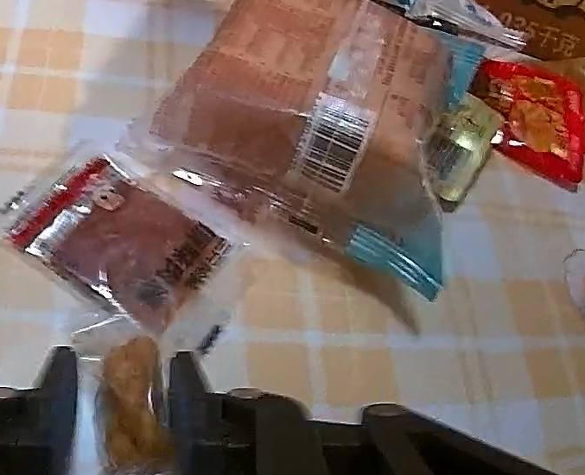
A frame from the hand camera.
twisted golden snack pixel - column 131, row 409
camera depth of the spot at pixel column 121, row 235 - 0.189m.
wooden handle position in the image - Wooden handle not found.
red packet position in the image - column 536, row 120
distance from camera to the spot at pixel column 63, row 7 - 0.246m.
